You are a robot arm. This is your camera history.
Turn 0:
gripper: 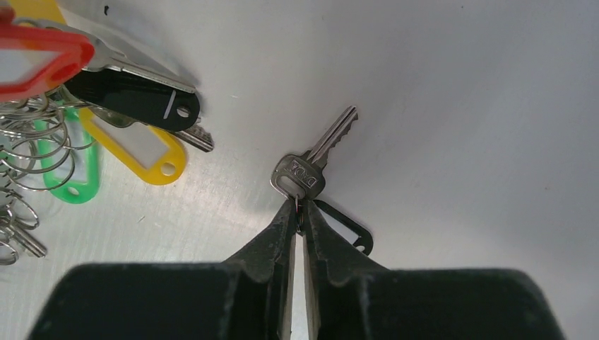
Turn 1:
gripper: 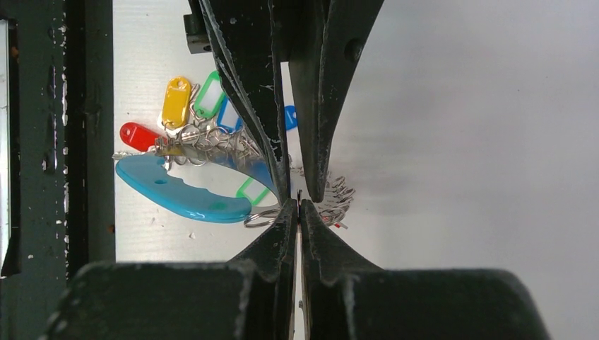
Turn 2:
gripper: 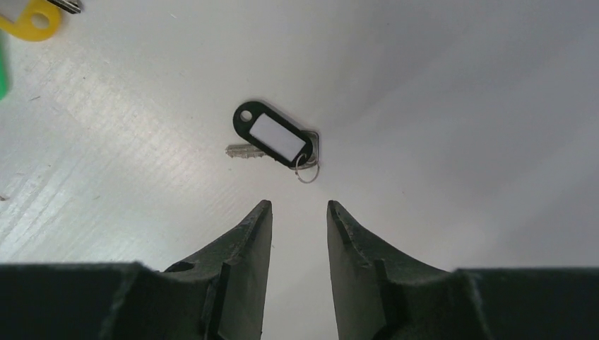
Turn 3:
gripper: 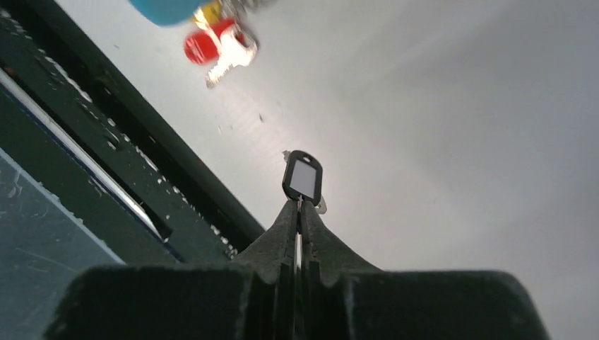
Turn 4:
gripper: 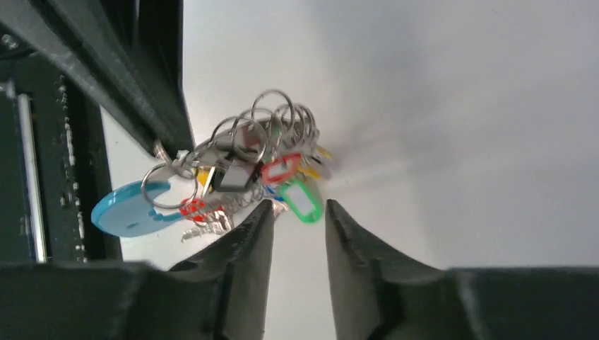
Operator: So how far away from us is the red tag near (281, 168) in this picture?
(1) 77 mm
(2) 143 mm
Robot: 2
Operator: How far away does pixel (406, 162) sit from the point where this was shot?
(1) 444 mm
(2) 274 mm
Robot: 2
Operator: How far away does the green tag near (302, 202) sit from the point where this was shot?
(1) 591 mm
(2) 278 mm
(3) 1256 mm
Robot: 2
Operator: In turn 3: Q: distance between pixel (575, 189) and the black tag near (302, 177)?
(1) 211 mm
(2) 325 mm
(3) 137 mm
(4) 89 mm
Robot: 1
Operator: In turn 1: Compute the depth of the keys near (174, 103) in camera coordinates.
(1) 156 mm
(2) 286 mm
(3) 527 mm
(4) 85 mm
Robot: 2
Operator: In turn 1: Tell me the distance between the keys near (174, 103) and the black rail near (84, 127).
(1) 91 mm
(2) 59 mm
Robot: 1
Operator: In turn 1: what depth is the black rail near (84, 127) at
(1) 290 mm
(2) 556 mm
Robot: 1
